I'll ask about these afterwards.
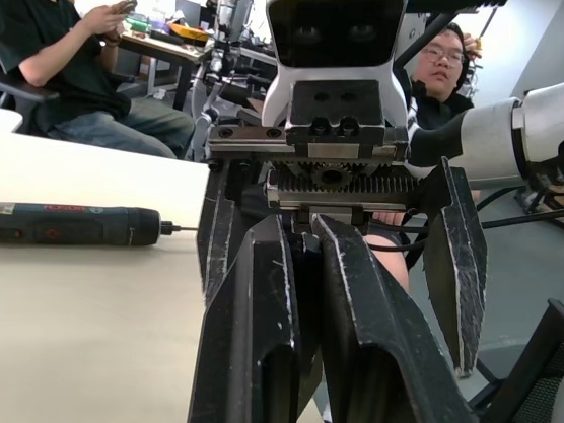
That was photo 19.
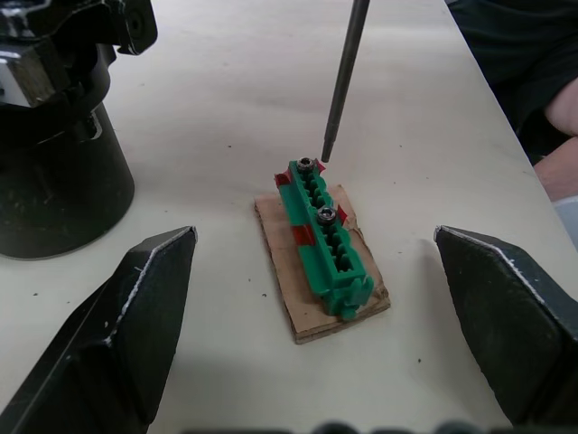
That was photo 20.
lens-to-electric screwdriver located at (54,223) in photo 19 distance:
0.364 meters
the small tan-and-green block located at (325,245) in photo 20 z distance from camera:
0.090 meters
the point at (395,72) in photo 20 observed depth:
0.187 meters
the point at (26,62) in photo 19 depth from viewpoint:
1.112 meters
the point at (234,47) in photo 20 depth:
0.203 meters
